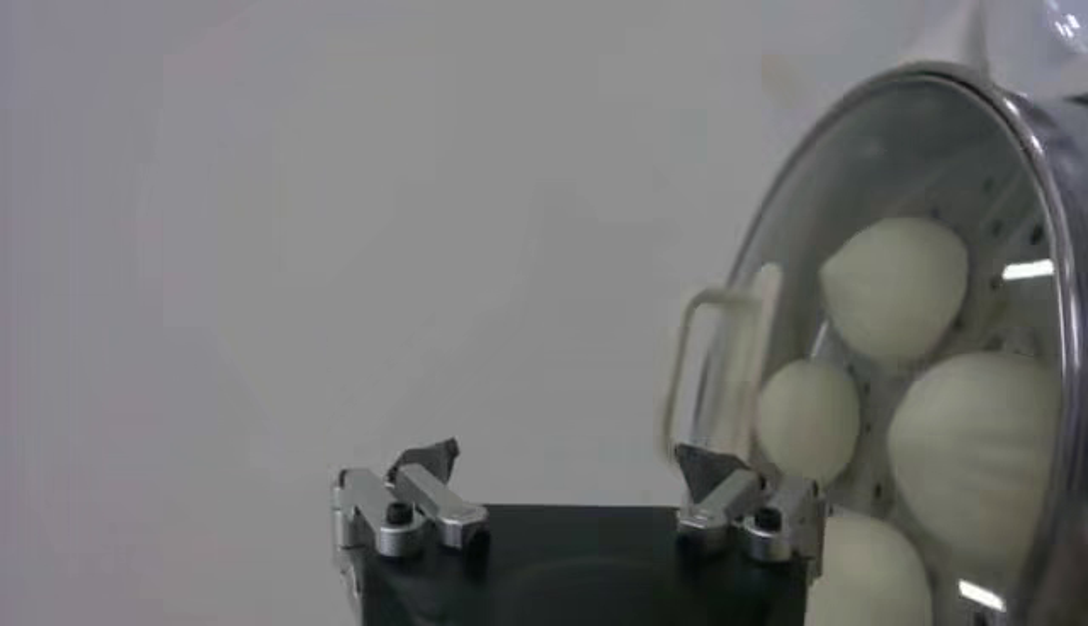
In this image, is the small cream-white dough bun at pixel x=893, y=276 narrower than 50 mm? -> Nope
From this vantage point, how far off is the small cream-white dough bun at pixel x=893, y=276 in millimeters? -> About 275 mm
